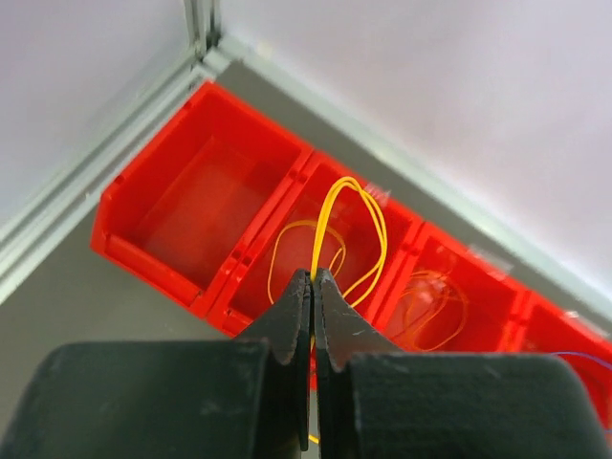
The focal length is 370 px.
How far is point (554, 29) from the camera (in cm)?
27.5
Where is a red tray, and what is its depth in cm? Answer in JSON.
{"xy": [182, 214], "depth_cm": 38.1}
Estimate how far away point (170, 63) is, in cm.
45.4
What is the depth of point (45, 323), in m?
0.33
